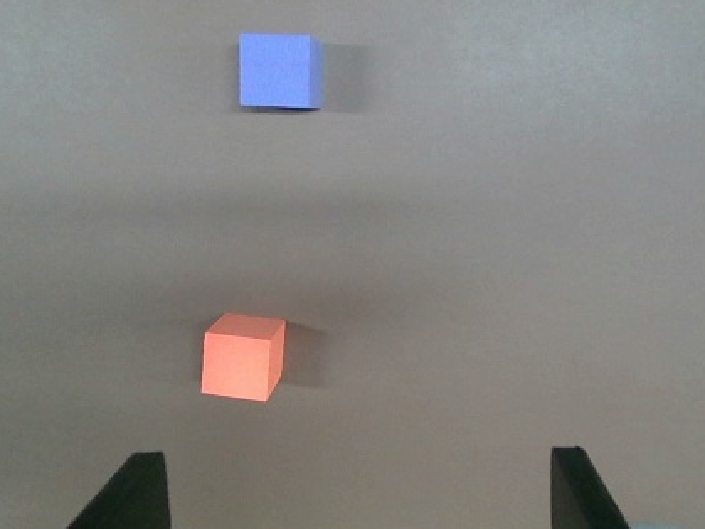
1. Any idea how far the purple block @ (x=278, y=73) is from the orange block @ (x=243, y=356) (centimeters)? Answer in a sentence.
The purple block @ (x=278, y=73) and the orange block @ (x=243, y=356) are 25.5 cm apart.
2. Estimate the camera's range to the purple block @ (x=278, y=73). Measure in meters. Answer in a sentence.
The purple block @ (x=278, y=73) has a depth from the camera of 0.543 m.
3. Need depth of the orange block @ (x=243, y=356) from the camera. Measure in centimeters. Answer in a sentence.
Relative to the camera, the orange block @ (x=243, y=356) sits at a depth of 61.0 cm.
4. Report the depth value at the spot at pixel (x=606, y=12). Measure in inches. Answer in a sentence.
In camera coordinates, the spot at pixel (x=606, y=12) has a depth of 21.6 in.
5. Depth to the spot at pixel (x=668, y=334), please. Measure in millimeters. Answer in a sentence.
The spot at pixel (x=668, y=334) is at a depth of 611 mm.
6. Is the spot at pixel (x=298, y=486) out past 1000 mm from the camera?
nope
